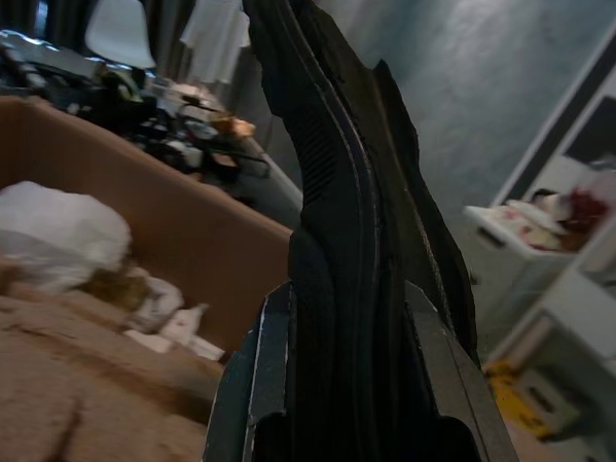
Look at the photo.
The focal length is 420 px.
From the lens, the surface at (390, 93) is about 15 centimeters away.
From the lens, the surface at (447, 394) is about 7 centimeters away.
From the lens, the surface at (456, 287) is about 11 centimeters away.
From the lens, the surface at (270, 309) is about 9 centimeters away.
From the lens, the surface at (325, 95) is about 11 centimeters away.
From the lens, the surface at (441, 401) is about 7 centimeters away.
